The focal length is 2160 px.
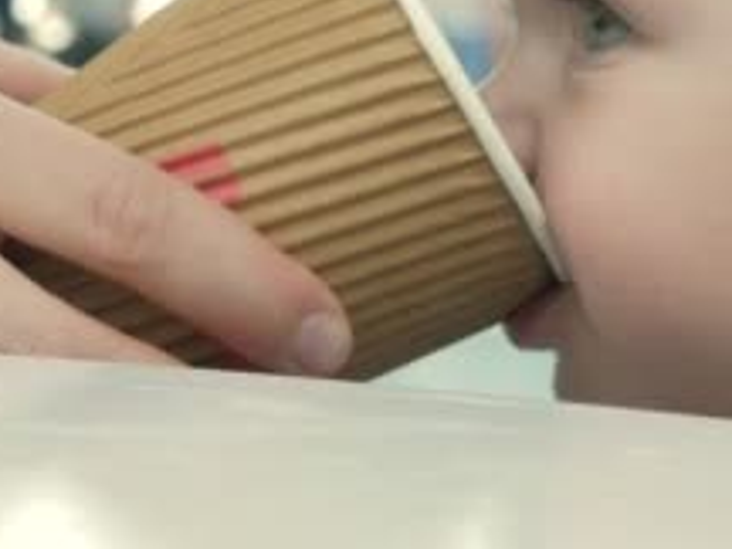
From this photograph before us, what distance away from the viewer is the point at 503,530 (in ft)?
1.20

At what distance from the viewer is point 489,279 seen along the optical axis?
88 cm

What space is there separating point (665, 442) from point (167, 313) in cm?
42

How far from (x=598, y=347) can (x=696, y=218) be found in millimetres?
75

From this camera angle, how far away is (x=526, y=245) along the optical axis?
886mm

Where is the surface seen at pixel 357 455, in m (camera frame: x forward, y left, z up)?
(0.42, 0.00, -0.03)

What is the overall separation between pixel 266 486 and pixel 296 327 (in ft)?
1.37

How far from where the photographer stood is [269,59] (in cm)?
84

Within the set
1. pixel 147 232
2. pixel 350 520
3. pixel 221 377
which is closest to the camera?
pixel 350 520

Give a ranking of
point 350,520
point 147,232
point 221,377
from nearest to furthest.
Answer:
point 350,520 → point 221,377 → point 147,232

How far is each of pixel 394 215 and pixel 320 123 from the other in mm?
45

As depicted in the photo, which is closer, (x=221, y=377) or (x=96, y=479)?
(x=96, y=479)

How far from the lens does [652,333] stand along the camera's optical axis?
915mm

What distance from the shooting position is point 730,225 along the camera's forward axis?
898 millimetres

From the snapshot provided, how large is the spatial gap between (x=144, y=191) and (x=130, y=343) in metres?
0.06

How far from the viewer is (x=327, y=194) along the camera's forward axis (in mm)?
830

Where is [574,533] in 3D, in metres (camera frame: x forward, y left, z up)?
(0.37, -0.04, -0.04)

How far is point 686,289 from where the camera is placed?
90cm

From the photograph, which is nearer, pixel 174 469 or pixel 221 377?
pixel 174 469

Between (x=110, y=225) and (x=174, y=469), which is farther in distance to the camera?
(x=110, y=225)

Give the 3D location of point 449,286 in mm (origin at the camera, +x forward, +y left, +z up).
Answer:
(875, -34, -5)

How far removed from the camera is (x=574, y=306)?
94 cm

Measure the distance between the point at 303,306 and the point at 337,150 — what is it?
0.06 metres
